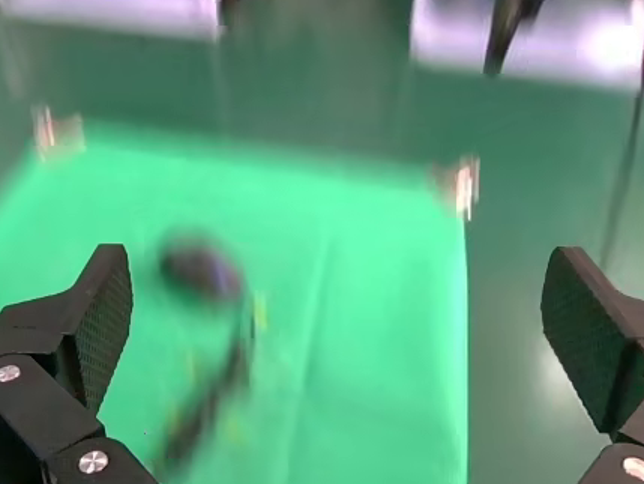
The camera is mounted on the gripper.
Q1. What is the distance between the camera and pixel 305,481?
A1. I'd say 0.514 m.

Q2. What is the distance between the camera and pixel 273,372?
A2. I'd say 0.576 m.

Q3. What is the distance between the camera and the mouse near 198,271?
A3. I'd say 0.640 m.

Q4. What is the distance between the camera and pixel 95,173?
A4. I'd say 0.728 m.

Q5. What is the distance between the camera and pixel 161,448?
A5. I'd say 0.524 m.

Q6. What is the distance between the camera and pixel 273,316?
A6. I'd say 0.614 m.

